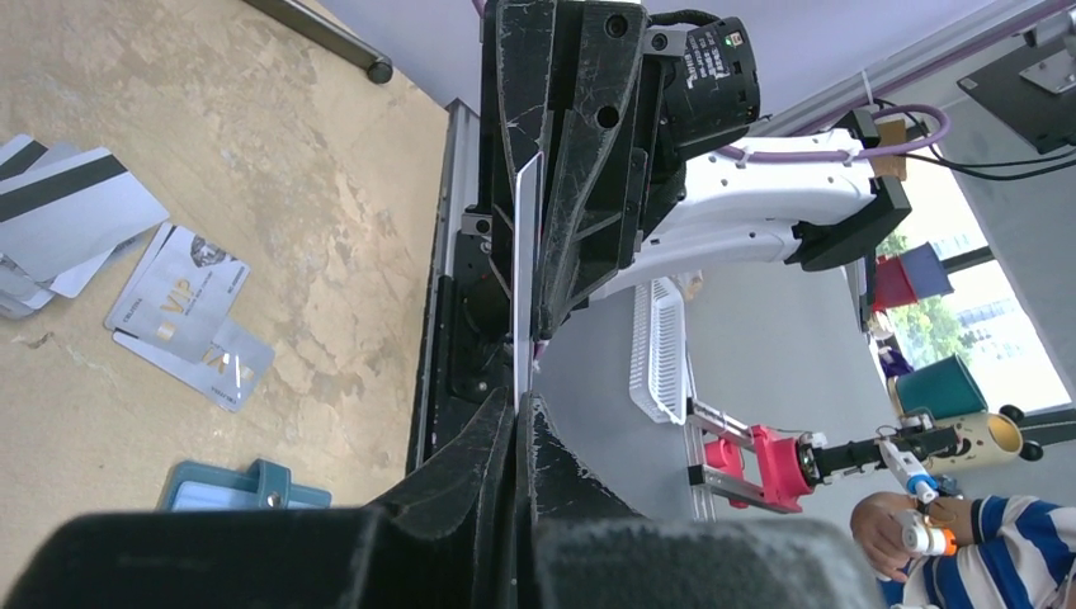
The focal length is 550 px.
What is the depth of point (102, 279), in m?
0.33
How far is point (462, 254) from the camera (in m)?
0.60
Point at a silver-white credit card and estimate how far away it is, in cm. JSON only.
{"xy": [180, 297], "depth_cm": 36.0}
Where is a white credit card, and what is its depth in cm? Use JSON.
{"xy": [76, 203], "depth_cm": 31.5}
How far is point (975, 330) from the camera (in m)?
2.46
